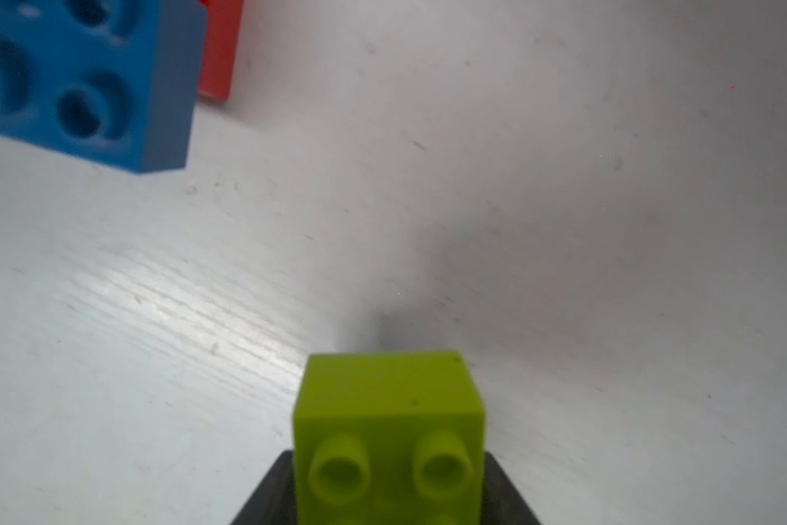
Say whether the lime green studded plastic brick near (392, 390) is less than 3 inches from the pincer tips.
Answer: yes
